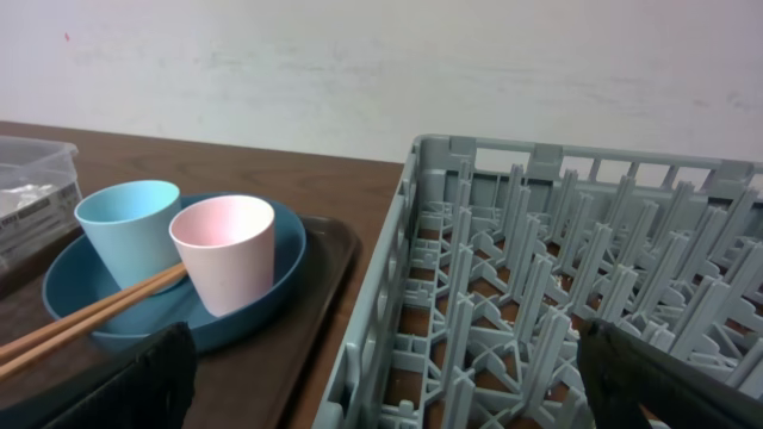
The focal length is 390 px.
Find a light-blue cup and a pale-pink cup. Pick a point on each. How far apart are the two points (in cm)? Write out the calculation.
Light-blue cup: pixel (141, 248), depth ≈ 30.0 cm
Pale-pink cup: pixel (221, 230), depth ≈ 32.3 cm
Gap across the image ≈ 5.5 cm
Depth gap = 32.3 - 30.0 = 2.3 cm
Straight-line distance = sqrt(gap across the image^2 + depth gap^2) = sqrt(5.5^2 + 2.3^2) = 6.0 cm
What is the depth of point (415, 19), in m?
0.527
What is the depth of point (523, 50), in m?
0.515
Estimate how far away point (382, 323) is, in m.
0.242
